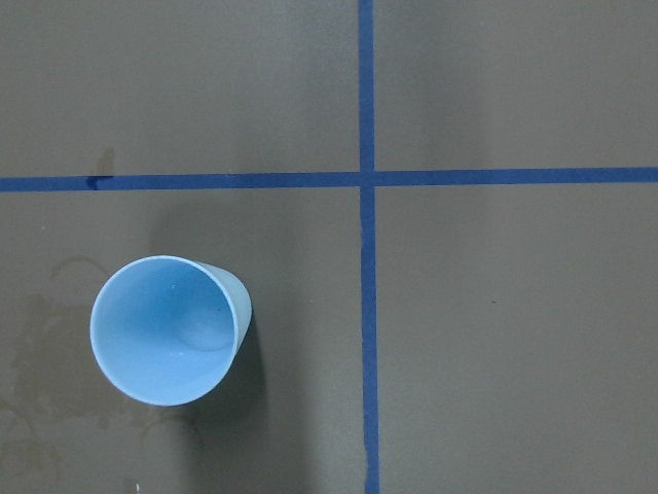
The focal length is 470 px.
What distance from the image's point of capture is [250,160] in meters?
0.322

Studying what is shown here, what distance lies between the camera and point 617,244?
0.313 m

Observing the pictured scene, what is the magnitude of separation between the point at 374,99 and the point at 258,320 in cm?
16.9

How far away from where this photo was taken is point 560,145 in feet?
1.029

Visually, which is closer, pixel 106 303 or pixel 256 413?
pixel 106 303

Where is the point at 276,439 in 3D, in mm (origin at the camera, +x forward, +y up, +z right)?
(324, -133, -36)

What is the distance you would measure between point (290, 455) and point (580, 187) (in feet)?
0.869

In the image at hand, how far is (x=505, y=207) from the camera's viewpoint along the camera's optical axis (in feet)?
1.036

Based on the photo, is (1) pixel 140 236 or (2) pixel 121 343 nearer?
(2) pixel 121 343

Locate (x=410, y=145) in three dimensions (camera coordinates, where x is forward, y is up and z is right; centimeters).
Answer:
(31.8, 6.7, 5.5)

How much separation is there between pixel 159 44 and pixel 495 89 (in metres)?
0.229

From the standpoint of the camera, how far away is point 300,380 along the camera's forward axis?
323 mm

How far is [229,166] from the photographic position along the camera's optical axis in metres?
0.323

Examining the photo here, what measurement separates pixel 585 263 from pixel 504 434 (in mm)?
126

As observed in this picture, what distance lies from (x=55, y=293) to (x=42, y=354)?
4.3cm

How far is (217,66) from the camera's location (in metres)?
0.322

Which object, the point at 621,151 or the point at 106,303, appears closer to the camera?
the point at 106,303

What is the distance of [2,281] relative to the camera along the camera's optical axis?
1.086 feet

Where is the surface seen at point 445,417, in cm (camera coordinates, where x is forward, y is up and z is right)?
(31.9, -11.6, 7.8)

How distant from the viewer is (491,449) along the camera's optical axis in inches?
12.53

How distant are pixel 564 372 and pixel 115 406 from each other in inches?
12.08
